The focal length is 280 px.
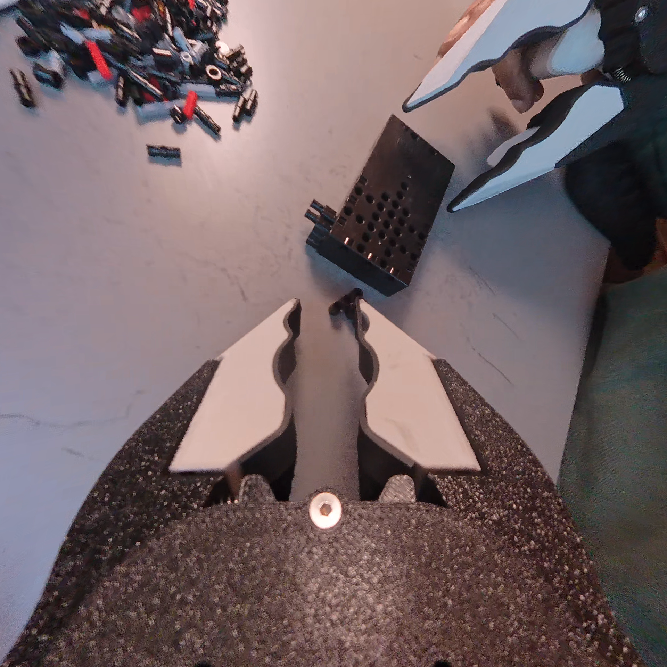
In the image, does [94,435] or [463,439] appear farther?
[94,435]

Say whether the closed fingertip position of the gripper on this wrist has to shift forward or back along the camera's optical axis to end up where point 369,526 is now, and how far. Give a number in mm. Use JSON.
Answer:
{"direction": "back", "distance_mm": 103}

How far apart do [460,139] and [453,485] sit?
28.3 centimetres

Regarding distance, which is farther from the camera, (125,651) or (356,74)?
(356,74)

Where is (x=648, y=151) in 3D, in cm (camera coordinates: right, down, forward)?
(31.0, -17.9, 27.6)

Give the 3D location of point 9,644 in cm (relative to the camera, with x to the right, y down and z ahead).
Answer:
(-12.1, 11.6, 10.5)

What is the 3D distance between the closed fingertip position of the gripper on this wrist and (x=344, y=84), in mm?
178

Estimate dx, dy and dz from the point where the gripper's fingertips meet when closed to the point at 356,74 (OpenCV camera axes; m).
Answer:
(0.018, -0.181, 0.059)

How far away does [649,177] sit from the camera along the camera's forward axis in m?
0.291

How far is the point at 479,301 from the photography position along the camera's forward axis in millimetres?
219

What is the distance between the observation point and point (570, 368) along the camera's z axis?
242 mm

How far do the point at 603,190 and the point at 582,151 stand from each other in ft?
0.500

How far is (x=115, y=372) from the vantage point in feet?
0.427

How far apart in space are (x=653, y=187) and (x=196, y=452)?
0.473m

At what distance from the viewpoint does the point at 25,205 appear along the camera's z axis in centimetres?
12.8

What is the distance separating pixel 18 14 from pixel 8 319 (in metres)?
0.154

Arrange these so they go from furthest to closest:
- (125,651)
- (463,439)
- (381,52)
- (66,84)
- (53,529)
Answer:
(381,52) > (66,84) > (53,529) > (463,439) > (125,651)

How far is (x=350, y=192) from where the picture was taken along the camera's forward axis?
0.533 feet

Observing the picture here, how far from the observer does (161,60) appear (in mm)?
147

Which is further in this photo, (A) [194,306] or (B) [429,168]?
(B) [429,168]

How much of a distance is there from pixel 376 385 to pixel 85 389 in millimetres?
130

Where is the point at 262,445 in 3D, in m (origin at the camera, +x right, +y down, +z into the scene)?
(-0.017, 0.027, 0.067)

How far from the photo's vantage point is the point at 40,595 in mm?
109

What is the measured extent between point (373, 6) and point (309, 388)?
311 millimetres

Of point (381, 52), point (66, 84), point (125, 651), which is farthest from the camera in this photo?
point (381, 52)

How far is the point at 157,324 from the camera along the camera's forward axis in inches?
5.49

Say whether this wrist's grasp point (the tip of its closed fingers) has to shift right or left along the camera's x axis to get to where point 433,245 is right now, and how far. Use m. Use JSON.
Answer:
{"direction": "right", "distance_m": 0.075}
